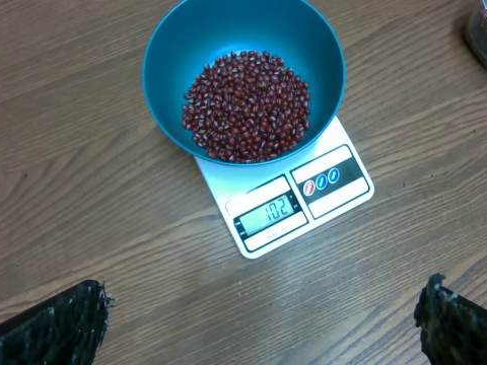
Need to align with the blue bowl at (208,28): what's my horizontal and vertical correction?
Left: 5.7 centimetres, up: 6.7 centimetres

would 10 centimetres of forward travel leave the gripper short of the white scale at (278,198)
Yes

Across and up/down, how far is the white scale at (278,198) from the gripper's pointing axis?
Right: 1.2 centimetres, down: 8.8 centimetres

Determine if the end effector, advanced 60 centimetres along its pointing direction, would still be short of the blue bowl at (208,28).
No

